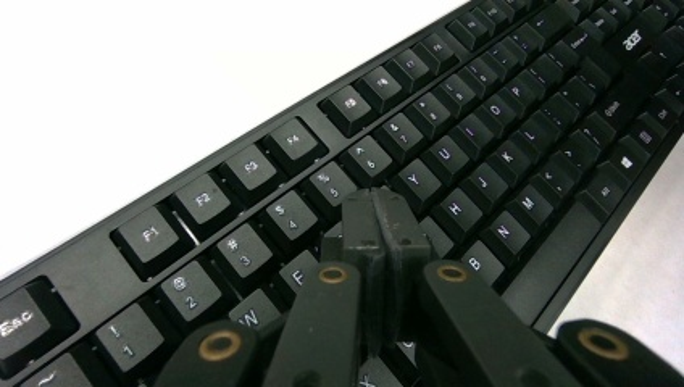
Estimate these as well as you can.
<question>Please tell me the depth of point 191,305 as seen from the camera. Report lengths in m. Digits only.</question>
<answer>0.101</answer>
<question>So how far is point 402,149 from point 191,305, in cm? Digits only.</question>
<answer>9.1</answer>
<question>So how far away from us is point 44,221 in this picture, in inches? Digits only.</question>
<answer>4.8</answer>
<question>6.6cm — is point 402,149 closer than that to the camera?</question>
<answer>no</answer>
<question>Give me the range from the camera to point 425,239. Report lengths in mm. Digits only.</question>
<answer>79</answer>
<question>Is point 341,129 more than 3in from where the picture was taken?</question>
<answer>yes</answer>
